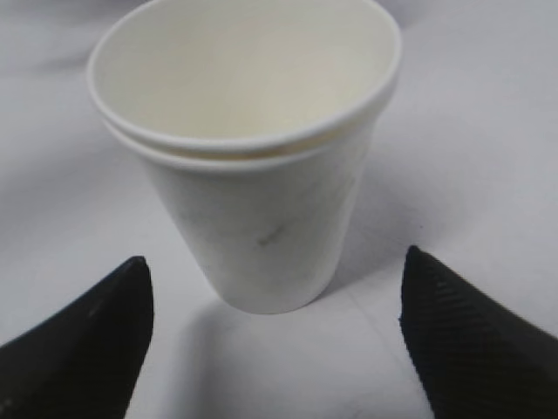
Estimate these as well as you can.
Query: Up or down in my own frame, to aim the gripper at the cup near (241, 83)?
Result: For pointing at the cup near (241, 83), the required vertical shift in the gripper's own frame is up.
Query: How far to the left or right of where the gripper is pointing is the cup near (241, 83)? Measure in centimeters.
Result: 1.1 centimeters to the left to line up with the cup near (241, 83).
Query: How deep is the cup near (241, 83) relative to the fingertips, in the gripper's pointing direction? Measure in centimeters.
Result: Approximately 4.7 centimeters.
